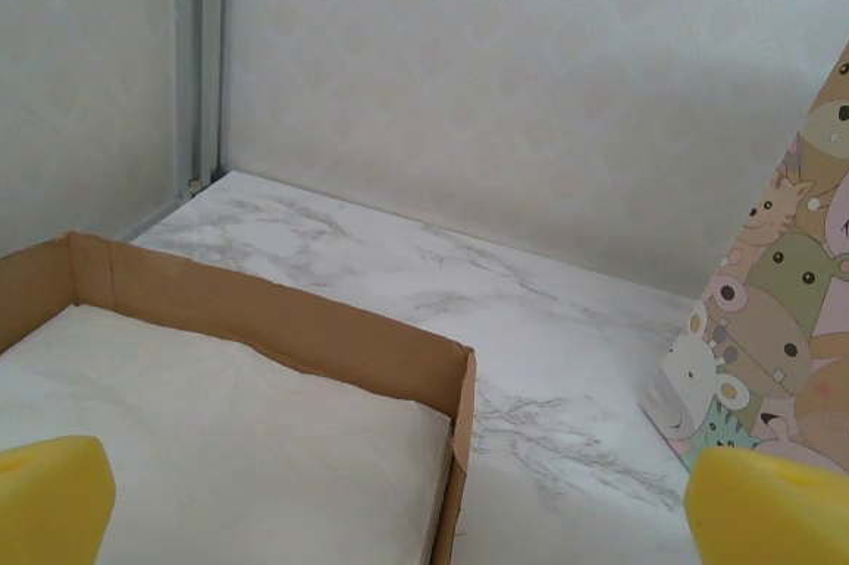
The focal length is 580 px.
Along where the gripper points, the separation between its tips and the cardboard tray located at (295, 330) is 0.163 m.
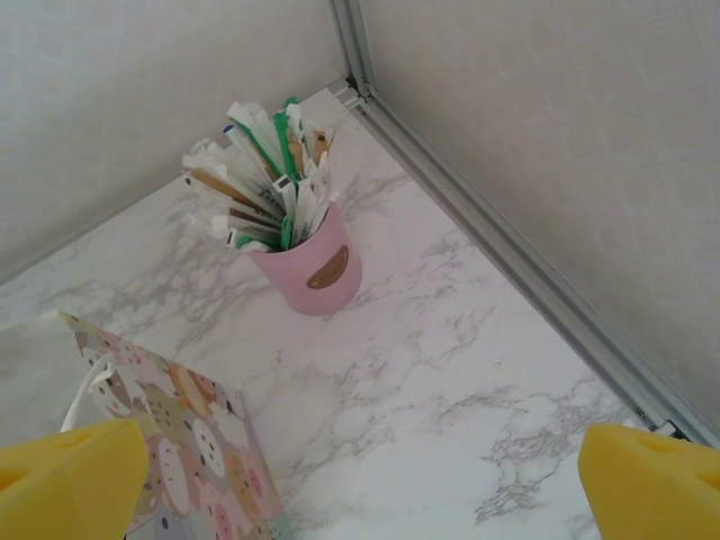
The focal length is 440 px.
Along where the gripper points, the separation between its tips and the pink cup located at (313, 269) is 0.328 m.
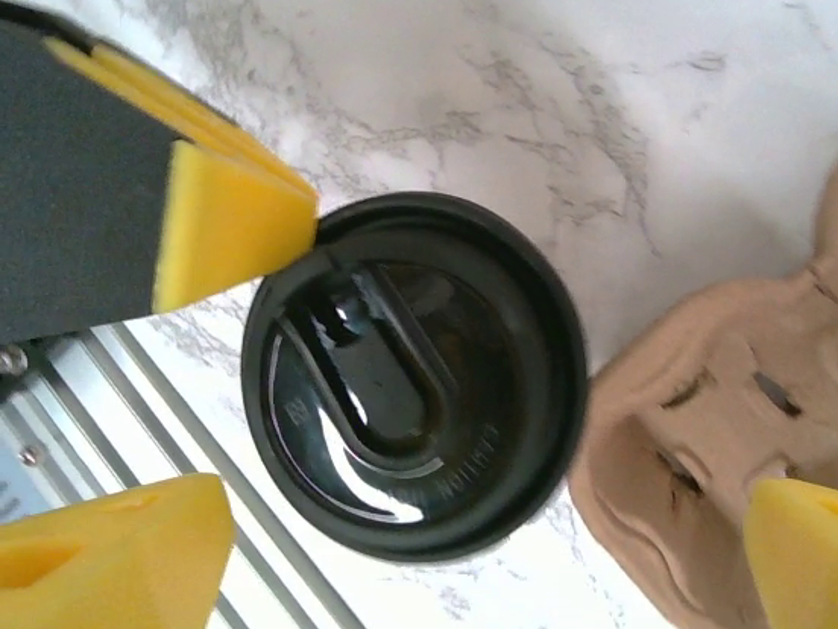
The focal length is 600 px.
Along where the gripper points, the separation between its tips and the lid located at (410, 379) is 0.040 m.
